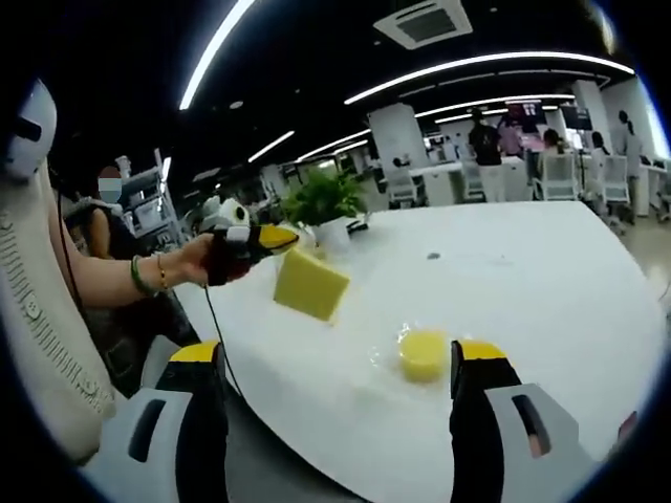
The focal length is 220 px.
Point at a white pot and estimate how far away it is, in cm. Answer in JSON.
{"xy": [331, 235], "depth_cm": 89.7}
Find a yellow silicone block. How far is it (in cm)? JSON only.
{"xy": [310, 288], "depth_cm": 26.0}
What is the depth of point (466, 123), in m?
4.462
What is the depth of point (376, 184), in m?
4.870
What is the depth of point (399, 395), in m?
0.261
